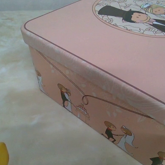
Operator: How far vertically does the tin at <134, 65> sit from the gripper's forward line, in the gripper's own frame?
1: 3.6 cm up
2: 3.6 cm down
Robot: 1
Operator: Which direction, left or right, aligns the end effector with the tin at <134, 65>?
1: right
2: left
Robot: 1
